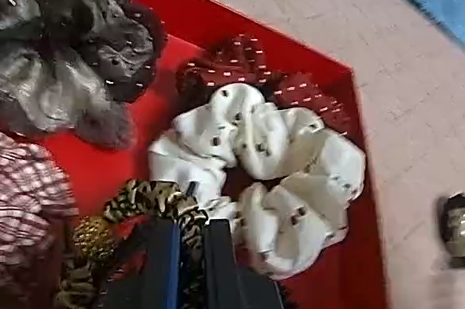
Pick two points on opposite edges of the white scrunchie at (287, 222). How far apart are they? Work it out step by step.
Physical size ≈ 8.5 cm
Edges: (194, 109), (341, 238)
Apparent size = sqrt((341 - 194)^2 + (238 - 109)^2) = 196 px
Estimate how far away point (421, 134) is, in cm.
36.0
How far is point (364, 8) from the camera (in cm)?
44.3
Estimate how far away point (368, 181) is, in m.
0.243
